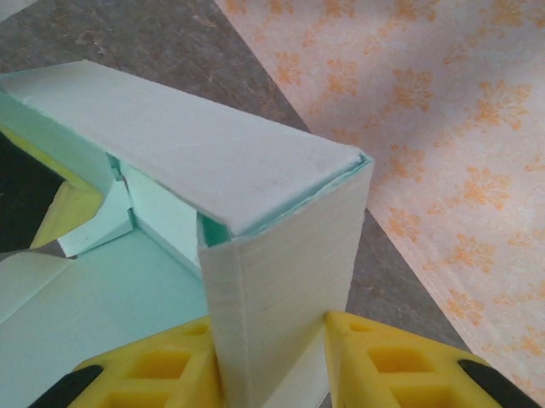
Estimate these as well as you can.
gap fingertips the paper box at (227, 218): 2.0 inches
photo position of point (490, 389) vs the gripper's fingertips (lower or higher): lower
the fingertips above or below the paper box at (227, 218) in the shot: below
